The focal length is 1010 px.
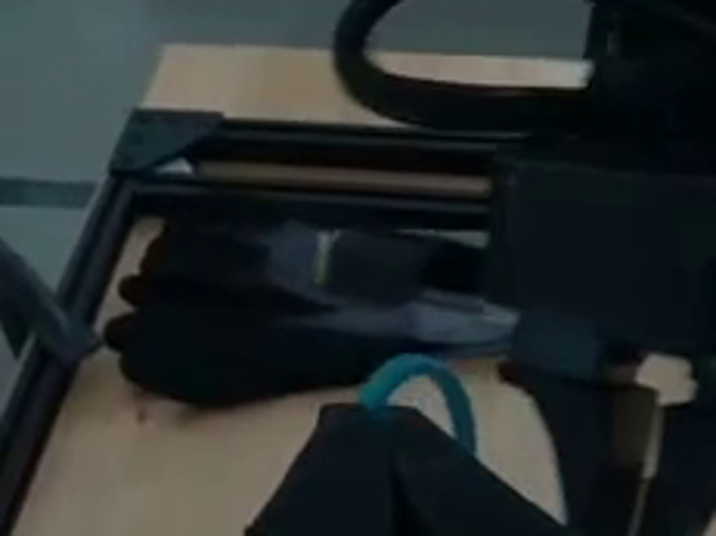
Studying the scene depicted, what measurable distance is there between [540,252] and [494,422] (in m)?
0.288

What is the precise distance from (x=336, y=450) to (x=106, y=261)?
476 mm

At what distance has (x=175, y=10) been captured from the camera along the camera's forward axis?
2.107 m

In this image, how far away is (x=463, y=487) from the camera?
84mm

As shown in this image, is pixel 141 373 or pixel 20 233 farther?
pixel 20 233

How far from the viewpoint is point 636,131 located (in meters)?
0.219

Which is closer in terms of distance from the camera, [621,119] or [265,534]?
[265,534]

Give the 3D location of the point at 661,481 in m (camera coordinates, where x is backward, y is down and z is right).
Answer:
(-0.241, 0.051, 0.071)

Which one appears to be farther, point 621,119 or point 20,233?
point 20,233

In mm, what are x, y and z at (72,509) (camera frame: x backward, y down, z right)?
(-451, 111, -131)

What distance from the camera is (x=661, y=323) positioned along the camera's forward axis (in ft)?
0.685

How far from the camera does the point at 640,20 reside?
0.703ft

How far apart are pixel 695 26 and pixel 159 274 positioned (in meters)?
0.367

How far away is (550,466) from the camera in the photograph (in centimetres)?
46.9

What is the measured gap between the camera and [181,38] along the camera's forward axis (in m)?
2.029

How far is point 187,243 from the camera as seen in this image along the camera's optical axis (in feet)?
1.789

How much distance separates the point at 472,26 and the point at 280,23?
15.41 inches
